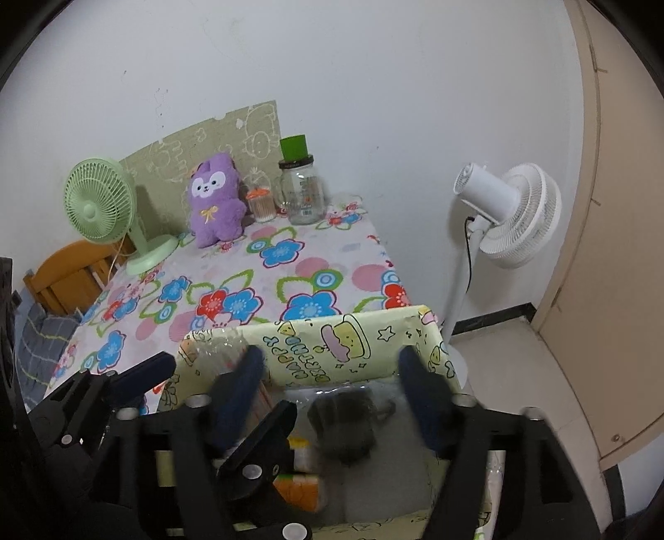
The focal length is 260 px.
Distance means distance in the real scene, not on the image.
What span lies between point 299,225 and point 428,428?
509mm

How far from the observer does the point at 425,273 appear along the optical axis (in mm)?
822

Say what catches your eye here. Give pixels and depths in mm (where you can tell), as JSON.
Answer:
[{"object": "orange-green sponge", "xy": [296, 490], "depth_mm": 119}, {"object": "white standing fan", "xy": [502, 216], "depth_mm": 494}, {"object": "purple plush toy", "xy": [216, 199], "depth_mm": 503}, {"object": "wooden chair", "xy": [70, 274]}, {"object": "grey drawstring pouch", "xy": [346, 419], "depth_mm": 203}, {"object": "yellow-green cartoon-printed box", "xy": [315, 349], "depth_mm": 192}]

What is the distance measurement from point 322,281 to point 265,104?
0.455 m

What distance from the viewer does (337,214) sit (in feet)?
1.806

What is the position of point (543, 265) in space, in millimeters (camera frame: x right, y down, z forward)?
(952, -87, 848)

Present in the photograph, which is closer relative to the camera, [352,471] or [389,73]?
[352,471]

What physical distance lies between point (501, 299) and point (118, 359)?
134.6cm

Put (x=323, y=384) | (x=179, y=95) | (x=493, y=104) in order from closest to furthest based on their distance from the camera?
(x=323, y=384) → (x=179, y=95) → (x=493, y=104)

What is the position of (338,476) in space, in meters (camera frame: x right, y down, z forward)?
(0.006, 0.154, 0.164)

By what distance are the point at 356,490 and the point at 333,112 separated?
26.47 inches

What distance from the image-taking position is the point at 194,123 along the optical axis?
479 millimetres

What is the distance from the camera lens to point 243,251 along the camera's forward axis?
49.1cm

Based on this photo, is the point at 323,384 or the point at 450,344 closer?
the point at 323,384

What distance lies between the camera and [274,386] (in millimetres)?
219

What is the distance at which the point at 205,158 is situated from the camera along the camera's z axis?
1.777ft

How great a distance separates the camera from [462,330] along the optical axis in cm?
109.3

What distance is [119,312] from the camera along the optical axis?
39.9 cm
